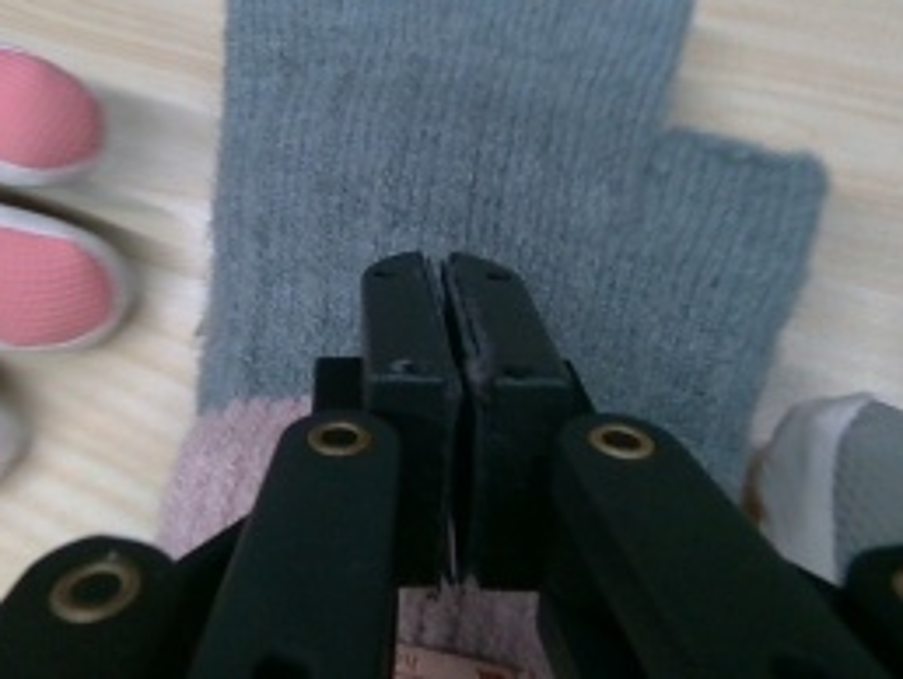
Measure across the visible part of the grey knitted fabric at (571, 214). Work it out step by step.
Real span ≈ 10.5 cm
Opposite edges: (223, 163), (808, 249)
Span in the image = sqrt((808 - 223)^2 + (249 - 163)^2) = 591 px
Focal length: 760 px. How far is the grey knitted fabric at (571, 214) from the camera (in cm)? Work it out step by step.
Distance from the camera = focal length * real span / span in the image = 760 * 10.5 / 591 = 13.5 cm
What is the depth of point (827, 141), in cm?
15.9
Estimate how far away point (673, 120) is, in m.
0.165
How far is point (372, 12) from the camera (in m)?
0.152
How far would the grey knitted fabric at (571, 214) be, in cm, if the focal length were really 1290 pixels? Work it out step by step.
Distance from the camera = focal length * real span / span in the image = 1290 * 10.5 / 591 = 22.9 cm
